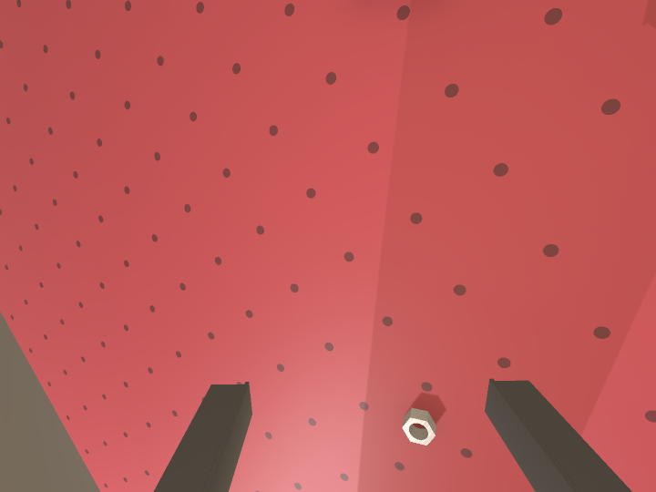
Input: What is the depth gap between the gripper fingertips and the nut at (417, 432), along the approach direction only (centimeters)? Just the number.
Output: 7.0
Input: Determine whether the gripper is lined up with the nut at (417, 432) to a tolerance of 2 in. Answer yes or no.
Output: no
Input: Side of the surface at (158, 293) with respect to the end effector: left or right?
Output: left
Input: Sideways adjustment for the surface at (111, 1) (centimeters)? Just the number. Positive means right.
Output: -16.1
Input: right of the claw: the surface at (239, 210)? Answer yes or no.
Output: no
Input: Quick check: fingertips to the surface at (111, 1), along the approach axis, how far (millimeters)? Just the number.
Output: 170
